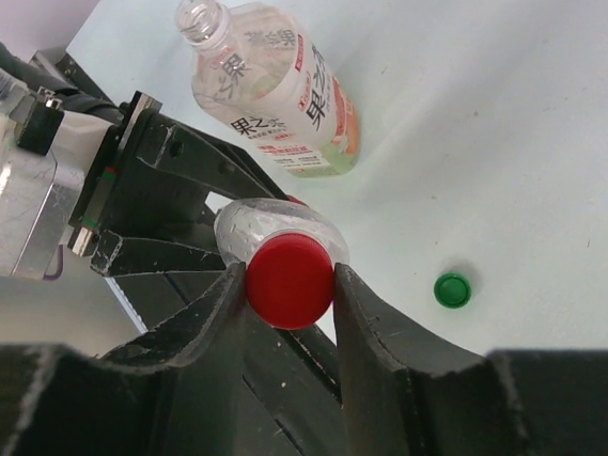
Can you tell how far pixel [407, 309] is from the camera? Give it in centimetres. Approx. 37.8 cm.
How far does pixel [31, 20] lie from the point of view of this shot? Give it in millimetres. Approx. 633 mm.
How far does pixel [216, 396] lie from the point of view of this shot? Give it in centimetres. Approx. 8.7 cm.
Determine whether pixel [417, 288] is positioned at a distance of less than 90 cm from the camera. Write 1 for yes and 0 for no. 1
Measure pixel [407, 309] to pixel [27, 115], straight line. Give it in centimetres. Approx. 32.7 cm.
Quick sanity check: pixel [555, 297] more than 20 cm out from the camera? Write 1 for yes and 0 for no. 1
